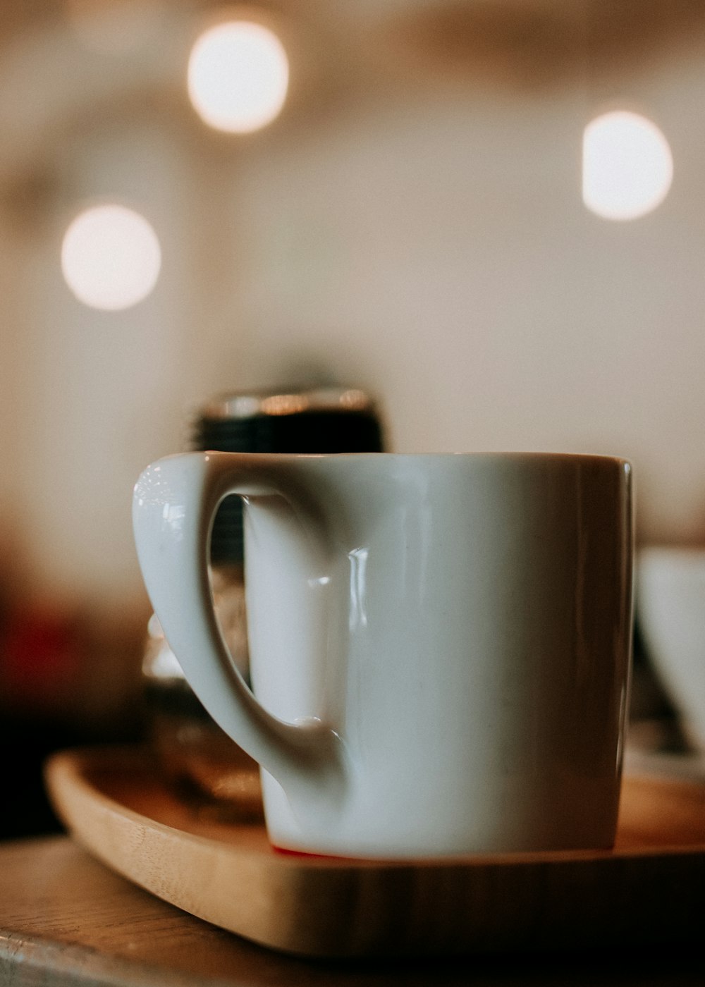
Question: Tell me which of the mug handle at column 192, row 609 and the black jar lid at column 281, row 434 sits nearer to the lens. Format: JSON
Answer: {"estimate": "mug handle"}

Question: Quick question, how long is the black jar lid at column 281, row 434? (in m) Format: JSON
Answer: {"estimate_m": 0.056}

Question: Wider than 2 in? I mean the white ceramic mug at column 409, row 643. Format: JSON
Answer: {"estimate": true}

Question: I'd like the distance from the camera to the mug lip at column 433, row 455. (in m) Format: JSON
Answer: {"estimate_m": 0.315}

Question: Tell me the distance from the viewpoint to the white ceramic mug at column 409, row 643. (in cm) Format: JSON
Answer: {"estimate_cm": 31.5}

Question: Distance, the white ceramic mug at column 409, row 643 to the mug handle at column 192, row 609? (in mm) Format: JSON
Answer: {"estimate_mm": 46}

